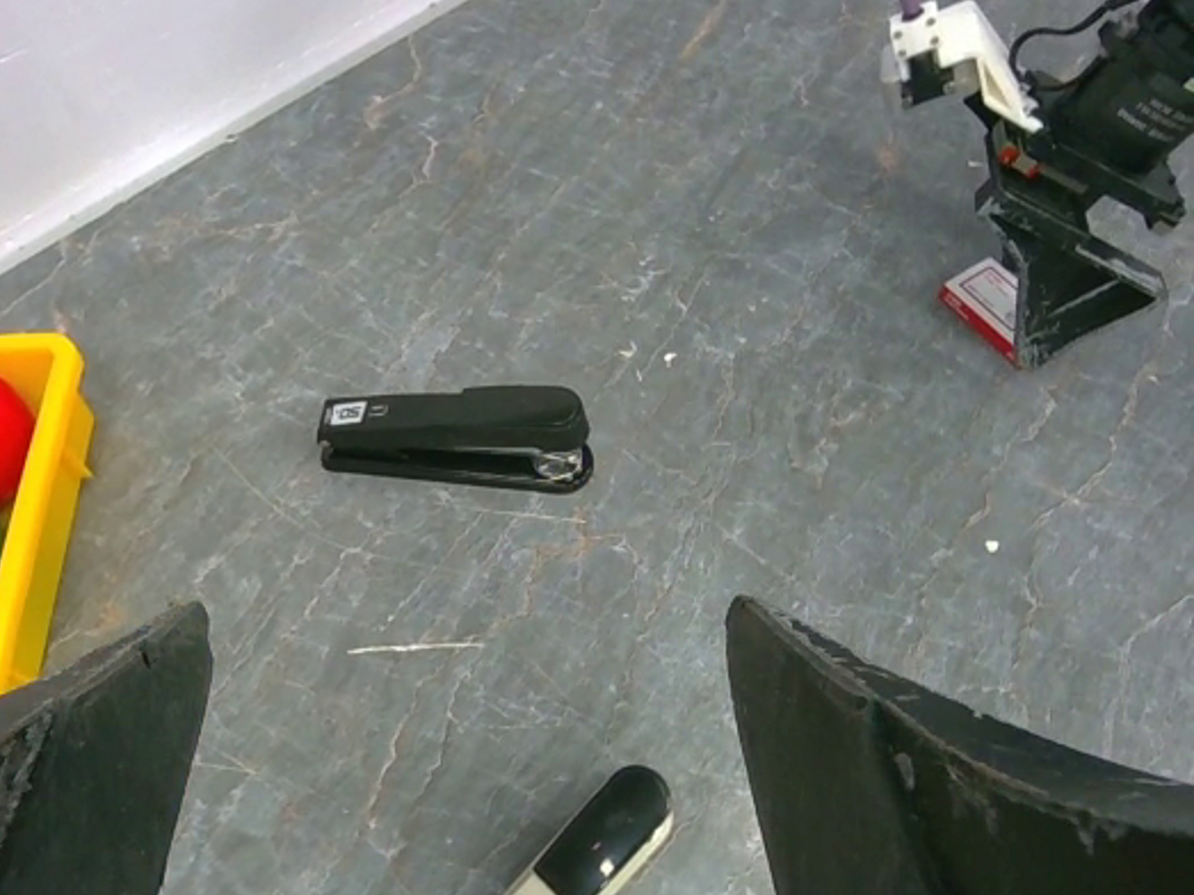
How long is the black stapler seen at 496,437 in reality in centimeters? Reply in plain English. Somewhere around 14.5 cm.
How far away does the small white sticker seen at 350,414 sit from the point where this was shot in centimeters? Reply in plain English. Depth: 48.5 cm.
